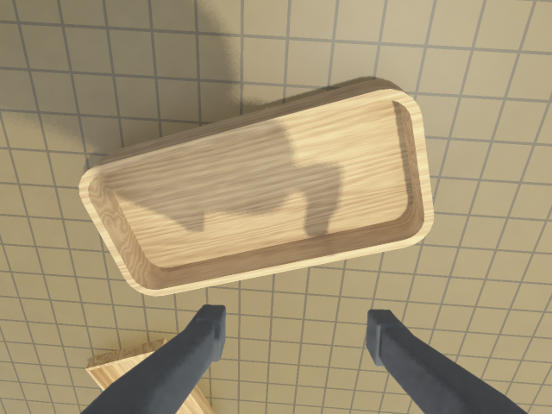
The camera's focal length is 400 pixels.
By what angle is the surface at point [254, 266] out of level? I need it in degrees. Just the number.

89

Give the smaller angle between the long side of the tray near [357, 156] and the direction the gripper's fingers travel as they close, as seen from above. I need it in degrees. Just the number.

17

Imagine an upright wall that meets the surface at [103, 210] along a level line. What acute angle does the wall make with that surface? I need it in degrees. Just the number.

0

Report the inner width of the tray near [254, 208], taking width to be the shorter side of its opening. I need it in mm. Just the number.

86

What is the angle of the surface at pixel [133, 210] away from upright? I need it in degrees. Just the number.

90

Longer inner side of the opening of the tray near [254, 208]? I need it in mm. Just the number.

190

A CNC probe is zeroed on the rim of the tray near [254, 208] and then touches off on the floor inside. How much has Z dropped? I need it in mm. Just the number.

25

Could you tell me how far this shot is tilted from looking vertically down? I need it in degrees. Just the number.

27

